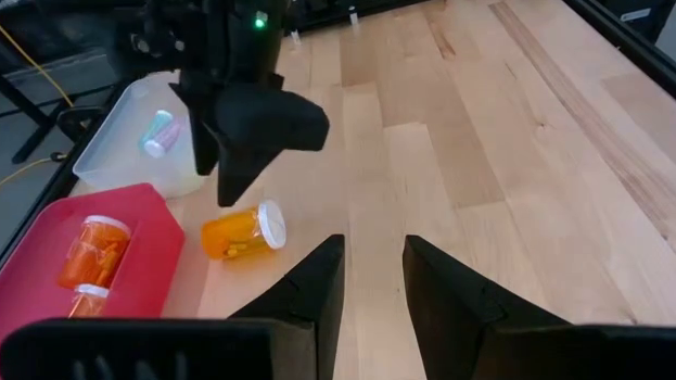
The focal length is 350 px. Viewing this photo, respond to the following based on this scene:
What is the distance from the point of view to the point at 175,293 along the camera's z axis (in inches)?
13.17

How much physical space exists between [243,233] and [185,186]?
0.475 ft

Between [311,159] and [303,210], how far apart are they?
0.076 metres

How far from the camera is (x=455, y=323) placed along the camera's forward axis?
66 millimetres

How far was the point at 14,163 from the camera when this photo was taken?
2694mm

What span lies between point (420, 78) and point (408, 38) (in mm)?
121

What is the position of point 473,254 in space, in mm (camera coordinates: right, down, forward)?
(112, 53, 288)

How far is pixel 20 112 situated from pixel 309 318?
4.451 m

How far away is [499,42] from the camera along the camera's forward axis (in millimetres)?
485

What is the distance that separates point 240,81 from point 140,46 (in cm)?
5.9

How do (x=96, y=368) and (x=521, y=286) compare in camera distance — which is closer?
(x=96, y=368)

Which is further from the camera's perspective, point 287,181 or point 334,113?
point 334,113

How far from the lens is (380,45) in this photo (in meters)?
0.559

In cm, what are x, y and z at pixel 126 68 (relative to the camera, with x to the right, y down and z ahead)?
(-12.6, -7.2, 21.0)

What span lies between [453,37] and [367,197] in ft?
1.063

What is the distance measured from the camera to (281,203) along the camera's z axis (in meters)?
0.380

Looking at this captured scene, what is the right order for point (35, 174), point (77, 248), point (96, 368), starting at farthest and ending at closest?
point (35, 174) → point (77, 248) → point (96, 368)

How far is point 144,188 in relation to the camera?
1.129ft

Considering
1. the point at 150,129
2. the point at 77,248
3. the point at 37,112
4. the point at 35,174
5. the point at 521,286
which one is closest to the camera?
the point at 521,286

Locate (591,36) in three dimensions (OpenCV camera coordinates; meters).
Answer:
(0.329, -0.199, 0.448)

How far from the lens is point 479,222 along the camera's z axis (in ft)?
1.007

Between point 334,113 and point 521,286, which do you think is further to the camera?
point 334,113

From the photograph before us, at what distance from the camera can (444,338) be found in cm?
7.2
